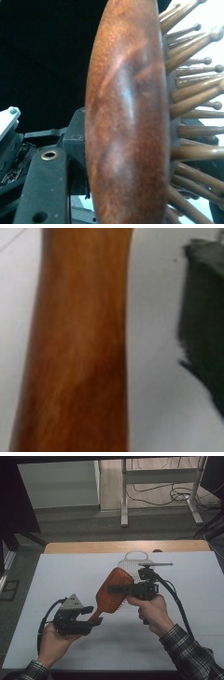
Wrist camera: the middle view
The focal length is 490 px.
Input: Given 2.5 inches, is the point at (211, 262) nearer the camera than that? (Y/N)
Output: N.
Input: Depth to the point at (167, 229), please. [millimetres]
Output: I'd estimate 274 millimetres.
